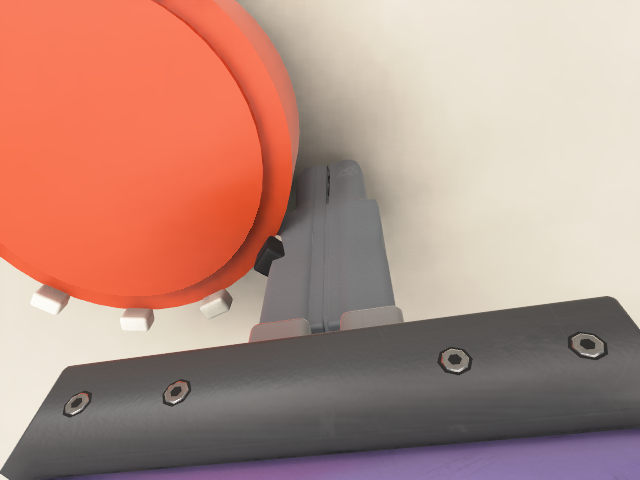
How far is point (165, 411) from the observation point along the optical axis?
0.063 m

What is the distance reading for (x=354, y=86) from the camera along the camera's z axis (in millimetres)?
137

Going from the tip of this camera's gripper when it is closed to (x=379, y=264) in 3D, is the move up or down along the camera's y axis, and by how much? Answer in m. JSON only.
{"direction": "down", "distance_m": 0.022}

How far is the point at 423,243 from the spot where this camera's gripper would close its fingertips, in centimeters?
4.1

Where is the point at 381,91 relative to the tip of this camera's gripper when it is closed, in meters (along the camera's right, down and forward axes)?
(0.015, -0.034, -0.015)

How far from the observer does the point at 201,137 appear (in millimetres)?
97

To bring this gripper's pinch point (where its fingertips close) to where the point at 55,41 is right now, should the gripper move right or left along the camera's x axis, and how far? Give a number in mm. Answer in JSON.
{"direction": "left", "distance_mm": 62}

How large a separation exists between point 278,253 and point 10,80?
0.071 m

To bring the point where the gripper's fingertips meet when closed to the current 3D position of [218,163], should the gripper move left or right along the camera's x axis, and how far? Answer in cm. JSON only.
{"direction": "left", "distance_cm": 3.0}

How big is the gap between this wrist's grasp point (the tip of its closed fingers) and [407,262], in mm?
42

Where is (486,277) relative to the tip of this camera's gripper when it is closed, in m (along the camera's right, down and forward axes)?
(0.063, 0.032, 0.019)

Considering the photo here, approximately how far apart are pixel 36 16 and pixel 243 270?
0.241 ft

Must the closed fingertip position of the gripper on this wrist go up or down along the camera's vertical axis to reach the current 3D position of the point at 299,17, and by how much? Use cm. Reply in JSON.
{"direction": "up", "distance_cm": 5.3}

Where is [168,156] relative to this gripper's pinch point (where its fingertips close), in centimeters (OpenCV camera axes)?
(-4.2, -0.4, -5.3)

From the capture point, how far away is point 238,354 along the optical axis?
69mm

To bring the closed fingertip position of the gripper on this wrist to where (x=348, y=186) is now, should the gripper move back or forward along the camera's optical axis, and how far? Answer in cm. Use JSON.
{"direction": "back", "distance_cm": 2.6}

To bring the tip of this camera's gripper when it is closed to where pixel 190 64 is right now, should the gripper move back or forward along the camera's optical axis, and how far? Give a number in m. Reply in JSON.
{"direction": "back", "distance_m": 0.063}

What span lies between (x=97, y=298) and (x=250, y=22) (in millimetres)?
90

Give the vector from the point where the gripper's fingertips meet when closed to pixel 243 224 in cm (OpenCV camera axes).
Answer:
(-2.6, 1.2, -4.5)

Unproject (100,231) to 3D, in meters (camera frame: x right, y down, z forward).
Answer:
(-0.058, -0.002, 0.109)
